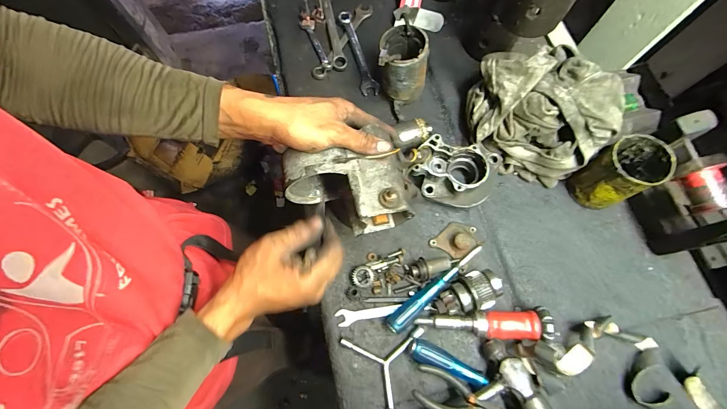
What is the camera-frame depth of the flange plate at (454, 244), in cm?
48.6
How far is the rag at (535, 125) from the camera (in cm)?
47.7
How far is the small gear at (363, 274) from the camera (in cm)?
46.7
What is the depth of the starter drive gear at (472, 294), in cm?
44.7
